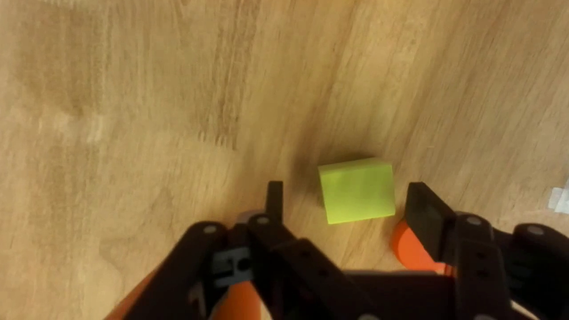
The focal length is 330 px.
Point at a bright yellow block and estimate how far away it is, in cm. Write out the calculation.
Pixel: (356, 181)
Endpoints: (323, 195), (393, 185)
Size in the image = √((393 - 323)² + (195 - 185)²) = 71 px
True size ≈ 3.4 cm
Depth = focal length × true size / size in the image = 330 × 3.4 / 71 = 15.8 cm
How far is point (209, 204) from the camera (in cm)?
19.3
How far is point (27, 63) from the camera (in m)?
0.174
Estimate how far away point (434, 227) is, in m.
0.138
